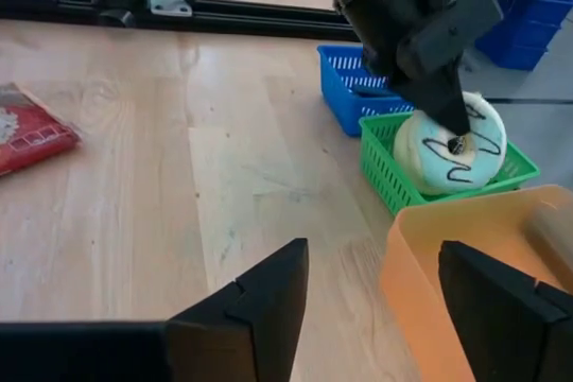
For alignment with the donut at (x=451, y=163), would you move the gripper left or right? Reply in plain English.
That's right.
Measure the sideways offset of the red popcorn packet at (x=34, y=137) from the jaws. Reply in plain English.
25.5 centimetres to the left to line up with the red popcorn packet at (x=34, y=137).
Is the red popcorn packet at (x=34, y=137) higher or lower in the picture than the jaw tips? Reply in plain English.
In the picture, the red popcorn packet at (x=34, y=137) appears higher than the jaw tips.
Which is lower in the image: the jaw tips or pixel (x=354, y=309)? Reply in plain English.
In the image, pixel (x=354, y=309) appears lower than the jaw tips.
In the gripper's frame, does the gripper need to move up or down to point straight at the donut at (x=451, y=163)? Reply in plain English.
To aim directly at the donut at (x=451, y=163), the end effector must shift, in its own frame, down.
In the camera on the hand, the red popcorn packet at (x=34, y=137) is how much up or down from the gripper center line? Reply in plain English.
Move 0.2 centimetres up.
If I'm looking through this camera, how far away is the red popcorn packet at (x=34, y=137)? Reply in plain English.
Around 27.2 centimetres.
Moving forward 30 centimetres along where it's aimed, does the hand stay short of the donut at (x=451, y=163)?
No
